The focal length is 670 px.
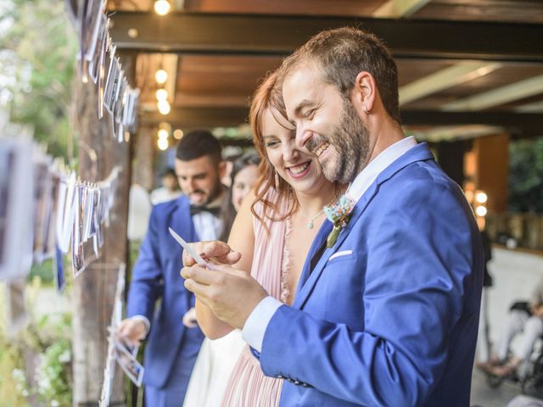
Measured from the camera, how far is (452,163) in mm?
10266

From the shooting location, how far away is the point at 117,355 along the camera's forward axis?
3.08m

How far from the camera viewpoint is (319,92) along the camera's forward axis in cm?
146

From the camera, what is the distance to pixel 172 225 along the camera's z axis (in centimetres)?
321

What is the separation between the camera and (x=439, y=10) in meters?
4.49

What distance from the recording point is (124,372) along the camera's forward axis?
3836 millimetres

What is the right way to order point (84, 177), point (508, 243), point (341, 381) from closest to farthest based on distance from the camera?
point (341, 381), point (84, 177), point (508, 243)

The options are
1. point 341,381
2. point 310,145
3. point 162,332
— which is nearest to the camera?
point 341,381

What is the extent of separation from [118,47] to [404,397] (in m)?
2.76

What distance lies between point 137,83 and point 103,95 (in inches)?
83.6

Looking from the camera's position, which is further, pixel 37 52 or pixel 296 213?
pixel 37 52

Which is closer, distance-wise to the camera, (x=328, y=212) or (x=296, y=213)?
(x=328, y=212)

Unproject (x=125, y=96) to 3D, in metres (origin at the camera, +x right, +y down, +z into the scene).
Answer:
(-0.50, -0.36, 2.25)

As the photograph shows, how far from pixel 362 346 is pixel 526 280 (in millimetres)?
8406

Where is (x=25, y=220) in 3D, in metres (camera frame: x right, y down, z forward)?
(-0.34, 0.02, 0.93)

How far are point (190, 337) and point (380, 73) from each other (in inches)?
83.1

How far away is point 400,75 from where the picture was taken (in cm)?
806

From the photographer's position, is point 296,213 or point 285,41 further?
point 285,41

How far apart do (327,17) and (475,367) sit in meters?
4.95

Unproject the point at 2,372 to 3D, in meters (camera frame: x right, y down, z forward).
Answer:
(-1.09, 0.68, 2.69)

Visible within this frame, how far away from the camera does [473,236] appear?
133cm

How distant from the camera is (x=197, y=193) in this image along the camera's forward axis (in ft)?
11.0

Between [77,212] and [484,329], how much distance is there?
7269 mm
